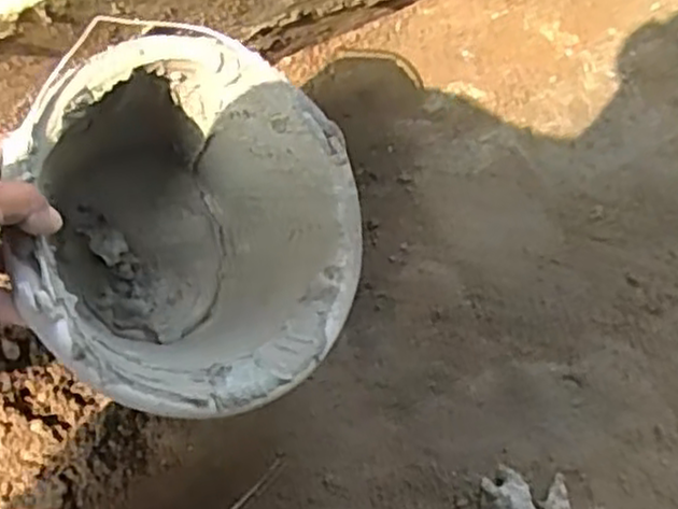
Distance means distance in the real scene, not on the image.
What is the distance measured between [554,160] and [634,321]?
0.164 meters

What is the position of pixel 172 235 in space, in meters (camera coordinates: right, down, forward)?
(-0.145, -0.017, 0.688)

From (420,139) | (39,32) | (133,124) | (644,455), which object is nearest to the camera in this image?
(39,32)

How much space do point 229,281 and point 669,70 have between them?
48.7 centimetres

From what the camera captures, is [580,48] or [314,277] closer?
[314,277]

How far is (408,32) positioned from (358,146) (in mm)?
149

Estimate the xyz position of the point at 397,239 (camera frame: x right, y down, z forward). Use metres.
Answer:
(0.053, -0.014, 0.735)

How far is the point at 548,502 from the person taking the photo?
2.168ft

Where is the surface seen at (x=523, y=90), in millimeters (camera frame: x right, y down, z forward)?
(180, -161, 800)

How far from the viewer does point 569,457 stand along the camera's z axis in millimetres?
677

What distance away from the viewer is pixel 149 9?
0.596 m

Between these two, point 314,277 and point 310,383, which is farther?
point 310,383

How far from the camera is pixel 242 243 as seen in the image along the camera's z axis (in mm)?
698

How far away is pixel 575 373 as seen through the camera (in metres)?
0.703

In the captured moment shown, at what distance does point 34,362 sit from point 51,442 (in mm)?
69

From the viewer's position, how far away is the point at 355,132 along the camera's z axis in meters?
0.774

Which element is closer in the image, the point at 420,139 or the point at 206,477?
the point at 206,477

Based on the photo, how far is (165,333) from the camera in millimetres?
659

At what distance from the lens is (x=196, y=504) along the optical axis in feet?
2.118

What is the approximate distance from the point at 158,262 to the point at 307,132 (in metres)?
0.190

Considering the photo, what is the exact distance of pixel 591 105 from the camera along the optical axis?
795mm

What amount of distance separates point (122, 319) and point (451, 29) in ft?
1.469

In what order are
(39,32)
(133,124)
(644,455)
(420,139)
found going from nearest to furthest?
(39,32), (133,124), (644,455), (420,139)
